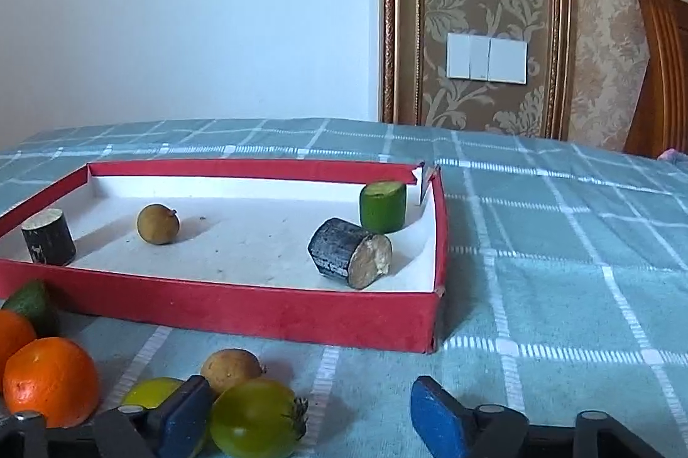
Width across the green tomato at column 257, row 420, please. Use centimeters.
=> 3.2
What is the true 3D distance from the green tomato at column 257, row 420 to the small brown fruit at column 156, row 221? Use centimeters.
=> 20.0
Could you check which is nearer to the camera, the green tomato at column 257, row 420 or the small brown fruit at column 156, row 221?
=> green tomato
